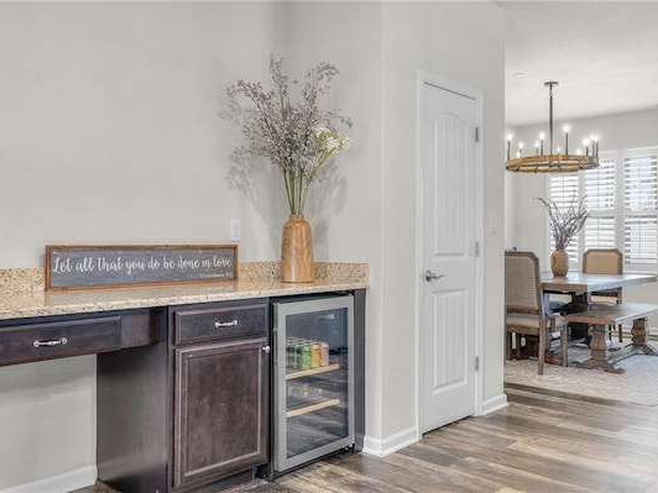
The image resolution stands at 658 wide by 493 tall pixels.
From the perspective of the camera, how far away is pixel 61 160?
8.15 ft

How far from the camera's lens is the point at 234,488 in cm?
257

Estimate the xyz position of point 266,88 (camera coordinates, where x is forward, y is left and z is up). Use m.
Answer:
(3.33, 0.35, 0.88)

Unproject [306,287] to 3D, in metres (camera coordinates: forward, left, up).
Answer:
(2.81, 0.11, -0.19)

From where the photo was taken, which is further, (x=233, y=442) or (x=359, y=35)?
(x=359, y=35)

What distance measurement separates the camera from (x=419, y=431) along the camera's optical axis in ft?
10.7

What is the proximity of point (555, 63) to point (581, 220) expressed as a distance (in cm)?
272

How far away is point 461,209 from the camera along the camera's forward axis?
11.8 ft

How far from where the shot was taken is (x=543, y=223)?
801cm

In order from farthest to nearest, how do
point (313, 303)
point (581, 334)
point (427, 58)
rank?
point (581, 334), point (427, 58), point (313, 303)

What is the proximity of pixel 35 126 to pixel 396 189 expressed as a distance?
171 centimetres

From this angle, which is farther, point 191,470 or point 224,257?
point 224,257

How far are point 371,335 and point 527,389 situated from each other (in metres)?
1.89

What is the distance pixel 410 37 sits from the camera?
3196 millimetres

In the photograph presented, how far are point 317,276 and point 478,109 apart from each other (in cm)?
146

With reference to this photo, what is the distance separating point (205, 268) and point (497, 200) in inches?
77.4

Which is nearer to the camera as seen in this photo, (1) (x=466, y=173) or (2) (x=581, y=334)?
(1) (x=466, y=173)

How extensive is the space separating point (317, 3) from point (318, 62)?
33cm

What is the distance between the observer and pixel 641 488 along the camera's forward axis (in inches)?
103

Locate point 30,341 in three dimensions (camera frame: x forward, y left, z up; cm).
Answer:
(191, 96, -31)

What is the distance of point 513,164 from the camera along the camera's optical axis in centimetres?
554

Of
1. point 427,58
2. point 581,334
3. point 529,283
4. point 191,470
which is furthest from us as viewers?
point 581,334

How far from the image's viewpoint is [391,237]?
3088 millimetres
